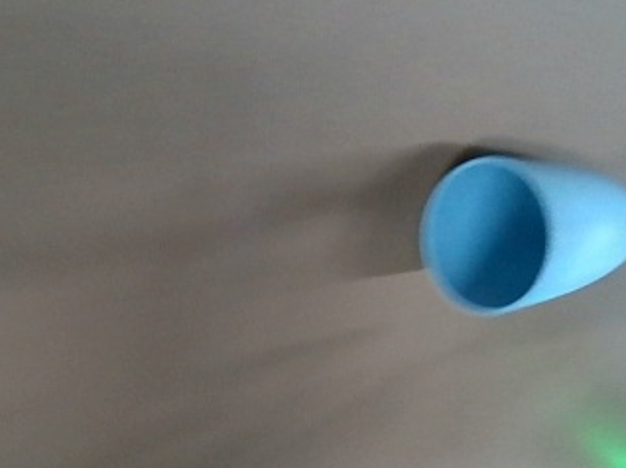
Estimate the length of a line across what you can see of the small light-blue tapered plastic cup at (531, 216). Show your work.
True size ≈ 7.3 cm
Edges: (531, 160), (531, 305)
Apparent size = 305 - 160 = 145 px
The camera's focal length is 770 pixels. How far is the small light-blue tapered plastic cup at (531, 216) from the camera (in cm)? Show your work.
Distance = focal length * true size / apparent size = 770 * 7.3 / 145 = 38.8 cm
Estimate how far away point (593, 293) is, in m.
0.55
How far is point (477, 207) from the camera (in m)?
0.41
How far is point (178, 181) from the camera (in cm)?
32.3
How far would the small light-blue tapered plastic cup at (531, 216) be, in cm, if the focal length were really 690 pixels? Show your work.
Distance = focal length * true size / apparent size = 690 * 7.3 / 145 = 34.7 cm
